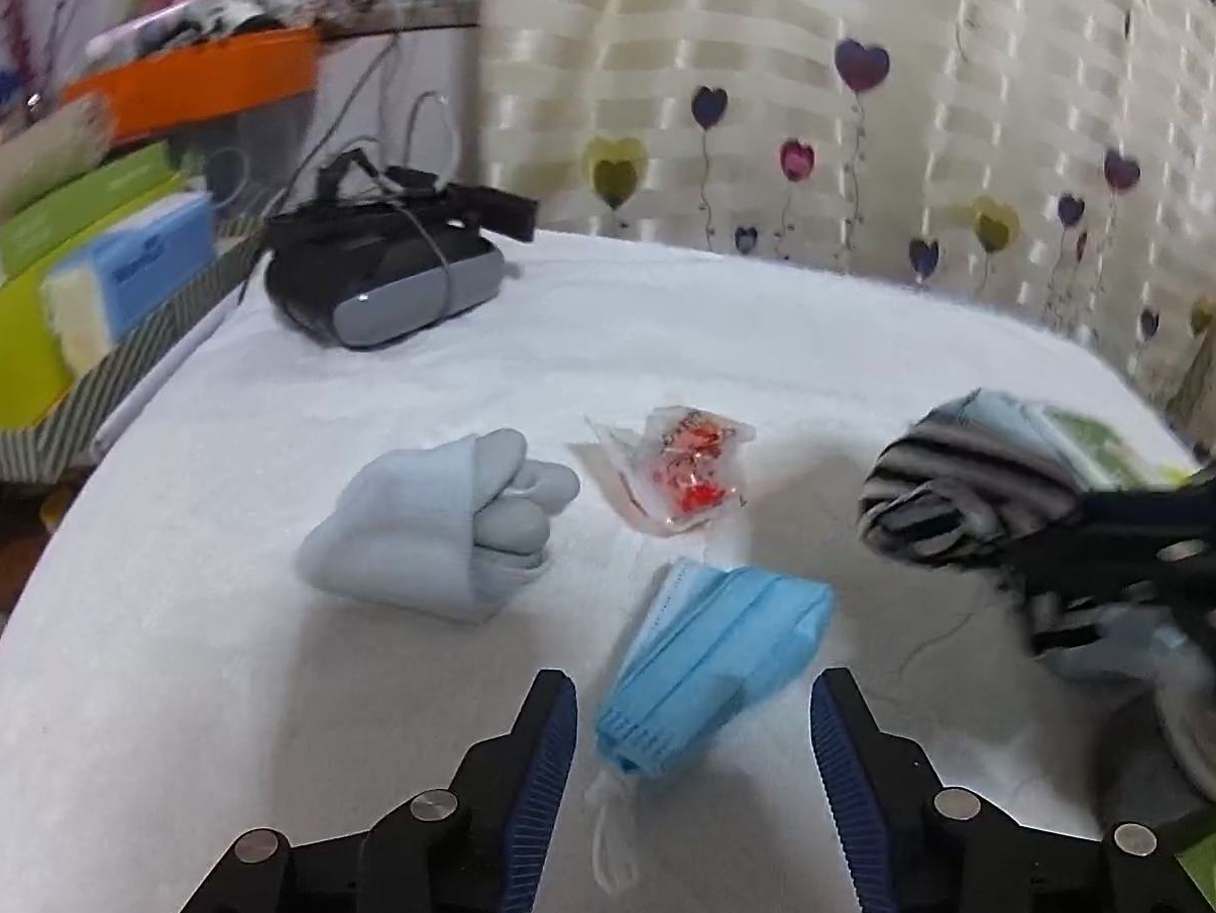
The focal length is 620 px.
Operator: gripper aperture needed for the blue face mask?
A. 4 cm
B. 6 cm
Robot: A
Operator: The blue face mask is how far from the camera?
A. 29 cm
B. 17 cm
Robot: B
